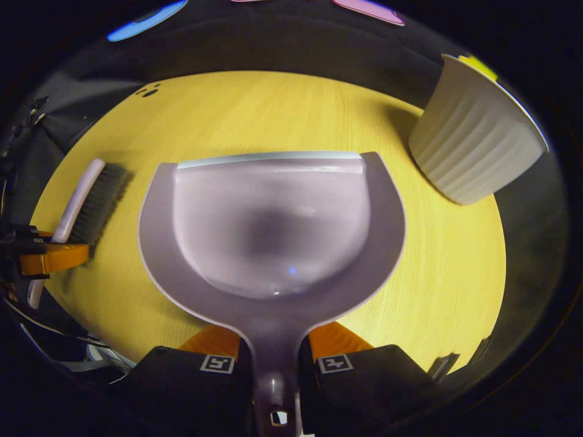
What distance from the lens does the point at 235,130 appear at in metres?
0.27

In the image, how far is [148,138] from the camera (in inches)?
10.36

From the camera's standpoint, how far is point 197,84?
35.7 cm

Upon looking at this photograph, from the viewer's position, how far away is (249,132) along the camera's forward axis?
0.27 meters

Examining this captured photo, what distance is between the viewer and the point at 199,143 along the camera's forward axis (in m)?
0.26

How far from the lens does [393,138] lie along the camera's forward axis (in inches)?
11.61

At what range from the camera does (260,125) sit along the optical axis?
27.7cm

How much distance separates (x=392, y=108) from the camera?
350 millimetres

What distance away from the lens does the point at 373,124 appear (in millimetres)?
306
